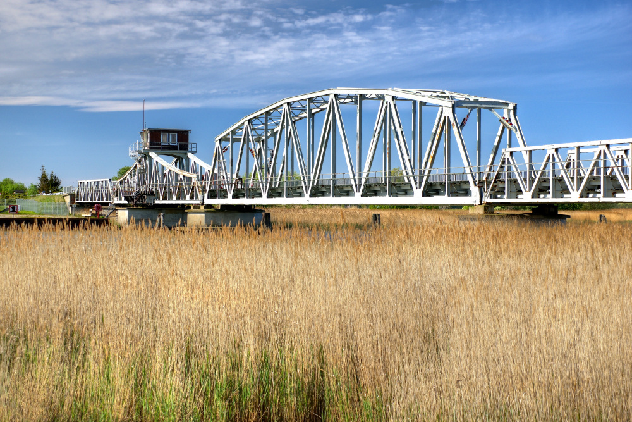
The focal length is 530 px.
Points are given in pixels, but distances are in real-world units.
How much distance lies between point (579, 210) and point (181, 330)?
6298cm

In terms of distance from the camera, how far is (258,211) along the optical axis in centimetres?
4244

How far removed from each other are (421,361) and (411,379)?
0.57 meters

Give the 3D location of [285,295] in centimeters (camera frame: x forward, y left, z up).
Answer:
(630, 36, -101)

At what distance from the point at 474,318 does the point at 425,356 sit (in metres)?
1.20

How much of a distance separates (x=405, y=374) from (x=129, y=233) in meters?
9.64

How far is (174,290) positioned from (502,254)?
692 cm

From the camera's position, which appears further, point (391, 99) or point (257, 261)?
point (391, 99)

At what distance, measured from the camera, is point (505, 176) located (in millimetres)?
20609

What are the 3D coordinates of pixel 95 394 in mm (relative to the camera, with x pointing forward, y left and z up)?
(4168, 1734, -1443)

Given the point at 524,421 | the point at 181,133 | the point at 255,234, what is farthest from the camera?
the point at 181,133

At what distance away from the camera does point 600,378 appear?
4.10m

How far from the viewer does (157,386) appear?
421cm

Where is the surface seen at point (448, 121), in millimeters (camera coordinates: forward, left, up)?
(22766, -5694, 3833)

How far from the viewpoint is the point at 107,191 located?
76.6 meters

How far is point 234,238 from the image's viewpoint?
12.1 m

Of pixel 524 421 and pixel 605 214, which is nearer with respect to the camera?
pixel 524 421

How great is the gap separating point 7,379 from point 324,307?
2.97 m

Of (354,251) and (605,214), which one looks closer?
(354,251)

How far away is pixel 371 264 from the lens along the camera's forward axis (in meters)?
8.74

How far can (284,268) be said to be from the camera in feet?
26.7

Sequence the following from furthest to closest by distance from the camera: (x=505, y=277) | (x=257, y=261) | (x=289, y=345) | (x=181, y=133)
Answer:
(x=181, y=133), (x=257, y=261), (x=505, y=277), (x=289, y=345)

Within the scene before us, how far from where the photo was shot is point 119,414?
3934 millimetres
